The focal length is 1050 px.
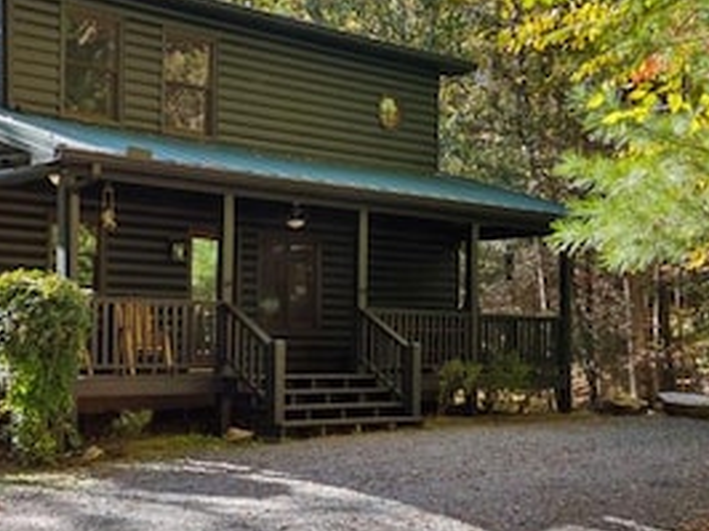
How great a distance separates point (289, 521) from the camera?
25.7 ft

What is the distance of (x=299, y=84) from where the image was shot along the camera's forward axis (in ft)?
55.5

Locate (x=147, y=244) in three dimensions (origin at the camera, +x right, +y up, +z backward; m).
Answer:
(-2.97, 0.30, -14.85)

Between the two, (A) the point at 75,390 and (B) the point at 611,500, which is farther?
(A) the point at 75,390

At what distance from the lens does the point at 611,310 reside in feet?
78.5

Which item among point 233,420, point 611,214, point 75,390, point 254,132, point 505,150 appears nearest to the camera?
point 611,214

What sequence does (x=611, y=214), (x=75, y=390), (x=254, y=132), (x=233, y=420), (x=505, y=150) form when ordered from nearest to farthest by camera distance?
(x=611, y=214)
(x=75, y=390)
(x=233, y=420)
(x=254, y=132)
(x=505, y=150)

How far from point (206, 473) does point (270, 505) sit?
1684 mm

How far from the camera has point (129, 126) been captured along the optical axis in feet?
47.9

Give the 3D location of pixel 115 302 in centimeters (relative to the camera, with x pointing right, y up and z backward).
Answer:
(-277, -43, -1196)

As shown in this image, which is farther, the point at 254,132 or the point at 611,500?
the point at 254,132

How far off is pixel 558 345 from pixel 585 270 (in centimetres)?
731

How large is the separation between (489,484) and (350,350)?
7.03 meters

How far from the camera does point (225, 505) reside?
8.34 metres

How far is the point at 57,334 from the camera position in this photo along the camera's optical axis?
1011cm

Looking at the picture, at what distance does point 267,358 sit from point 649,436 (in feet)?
15.7

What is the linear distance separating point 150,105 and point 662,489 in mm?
8742

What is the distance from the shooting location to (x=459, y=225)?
693 inches

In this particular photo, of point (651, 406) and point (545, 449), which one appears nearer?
point (545, 449)

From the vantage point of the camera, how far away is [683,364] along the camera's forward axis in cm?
2332

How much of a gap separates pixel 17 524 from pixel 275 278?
9236mm

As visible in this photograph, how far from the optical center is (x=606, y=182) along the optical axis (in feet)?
13.0

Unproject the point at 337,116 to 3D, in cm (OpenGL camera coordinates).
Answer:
(-32, 246, -1746)
